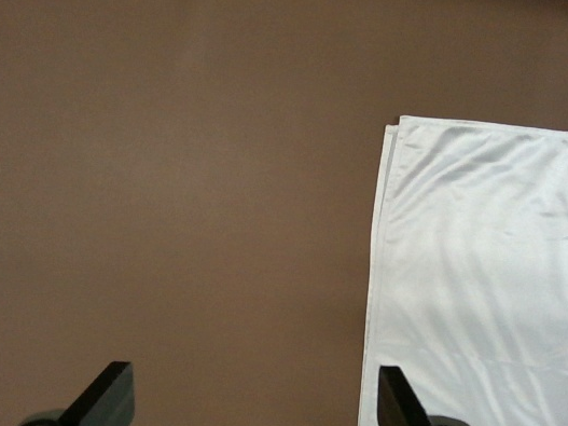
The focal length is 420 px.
In this picture, how far from the camera is the surface at x=498, y=169? A rough figure will do. Approx. 61 cm.
Estimate, in the real 3D scene, the distance from the surface at x=407, y=99 to the surface at x=498, y=169. A rough figure will do. Approx. 17 cm.
If I'm looking through this camera, how far away is the surface at x=219, y=277? A rough figure will do. Approx. 63 cm.
In this picture, how far from the camera is the surface at x=189, y=261? A rough figure will do. Approx. 63 cm.
How far is the surface at x=109, y=188 from me, looking through this camera? A rough figure will do. Approx. 64 cm.
